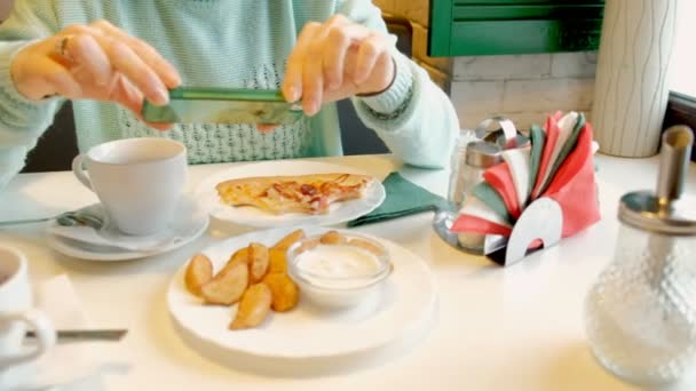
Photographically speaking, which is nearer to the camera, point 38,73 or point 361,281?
point 361,281

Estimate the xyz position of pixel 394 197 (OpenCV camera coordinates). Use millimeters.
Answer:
(62, 2, 860)

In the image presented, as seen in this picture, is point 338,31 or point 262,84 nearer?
point 338,31

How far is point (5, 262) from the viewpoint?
505 mm

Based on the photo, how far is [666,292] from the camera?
1.62 feet

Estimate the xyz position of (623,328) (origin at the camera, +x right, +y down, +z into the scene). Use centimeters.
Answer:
(22, 10, 51)

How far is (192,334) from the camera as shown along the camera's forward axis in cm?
55

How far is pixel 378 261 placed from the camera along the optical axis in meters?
0.63

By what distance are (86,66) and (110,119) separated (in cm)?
45

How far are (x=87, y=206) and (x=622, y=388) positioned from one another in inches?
25.6

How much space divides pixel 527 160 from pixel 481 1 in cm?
76

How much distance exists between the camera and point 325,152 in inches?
48.8

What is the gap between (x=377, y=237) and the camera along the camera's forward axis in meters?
0.77

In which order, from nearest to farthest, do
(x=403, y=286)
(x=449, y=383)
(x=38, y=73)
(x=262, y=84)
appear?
(x=449, y=383) → (x=403, y=286) → (x=38, y=73) → (x=262, y=84)

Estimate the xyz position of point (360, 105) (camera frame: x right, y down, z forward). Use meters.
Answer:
(0.02, -0.14, 1.02)

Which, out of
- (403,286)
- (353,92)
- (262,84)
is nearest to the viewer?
(403,286)

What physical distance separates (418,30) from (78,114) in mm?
817

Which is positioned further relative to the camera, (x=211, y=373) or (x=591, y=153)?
(x=591, y=153)

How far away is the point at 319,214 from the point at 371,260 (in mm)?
189

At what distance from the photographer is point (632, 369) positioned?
511 mm

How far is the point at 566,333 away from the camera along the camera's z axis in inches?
23.1

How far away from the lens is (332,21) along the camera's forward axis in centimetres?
82

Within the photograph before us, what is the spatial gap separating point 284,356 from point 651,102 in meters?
1.08
